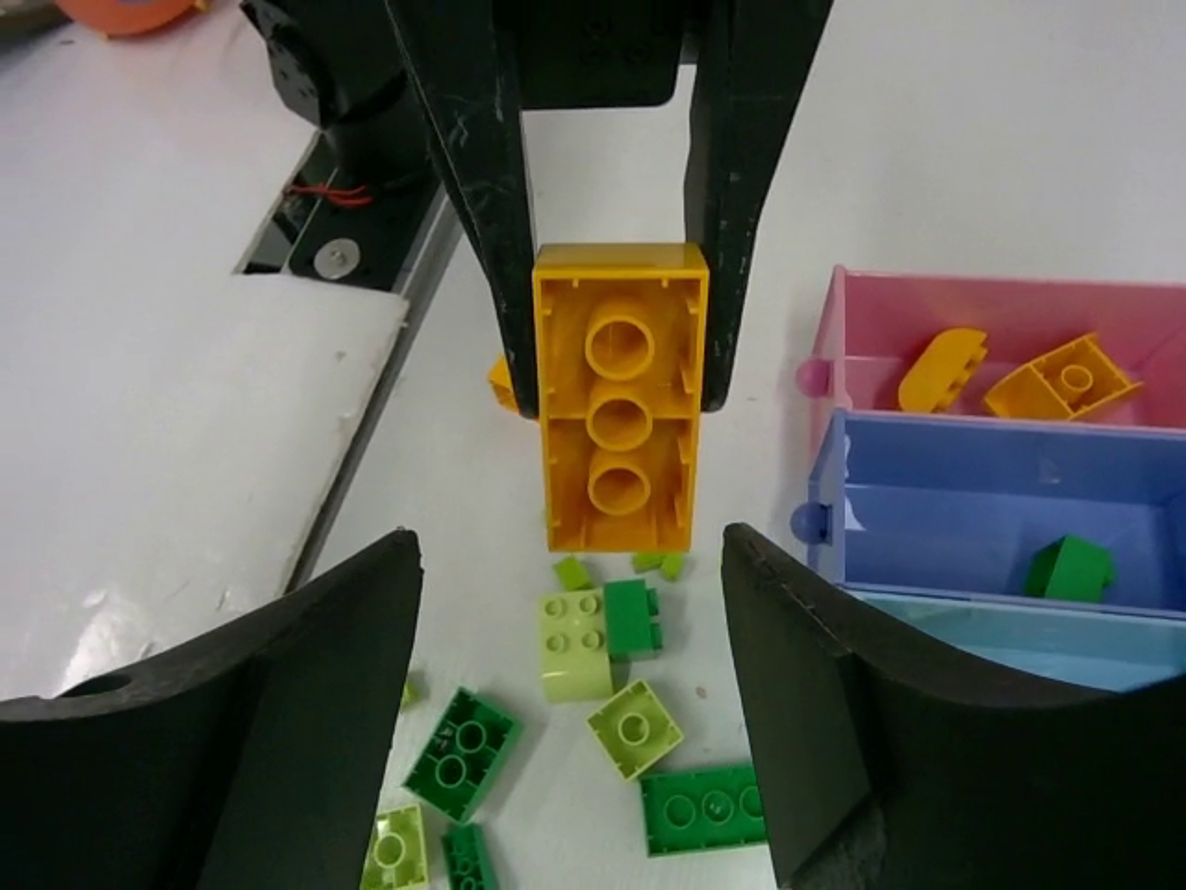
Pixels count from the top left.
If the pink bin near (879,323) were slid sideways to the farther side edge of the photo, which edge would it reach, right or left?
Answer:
left
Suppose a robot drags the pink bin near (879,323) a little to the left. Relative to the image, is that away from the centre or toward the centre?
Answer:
toward the centre
